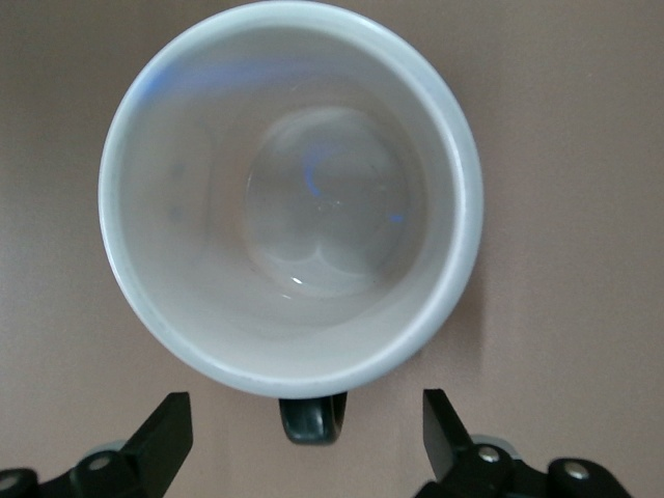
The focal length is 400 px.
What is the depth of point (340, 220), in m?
0.18
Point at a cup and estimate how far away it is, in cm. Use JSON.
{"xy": [292, 181], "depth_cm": 18.1}
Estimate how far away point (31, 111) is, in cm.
19.3
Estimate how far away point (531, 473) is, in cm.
10.3
